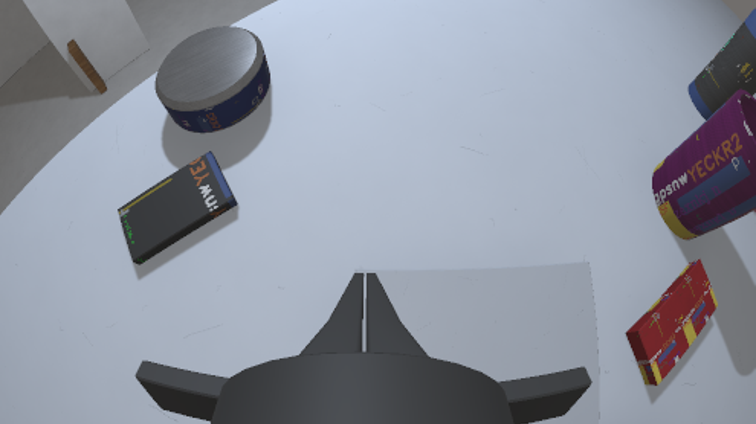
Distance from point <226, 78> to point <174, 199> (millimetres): 85
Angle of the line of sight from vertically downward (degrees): 21
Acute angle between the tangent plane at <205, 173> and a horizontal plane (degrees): 0
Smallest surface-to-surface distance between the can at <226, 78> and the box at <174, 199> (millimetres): 19
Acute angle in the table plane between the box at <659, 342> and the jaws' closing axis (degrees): 24
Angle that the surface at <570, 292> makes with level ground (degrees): 0
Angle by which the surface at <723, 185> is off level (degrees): 89
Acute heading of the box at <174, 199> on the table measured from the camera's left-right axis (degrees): 35
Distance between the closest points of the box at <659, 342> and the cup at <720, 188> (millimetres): 20
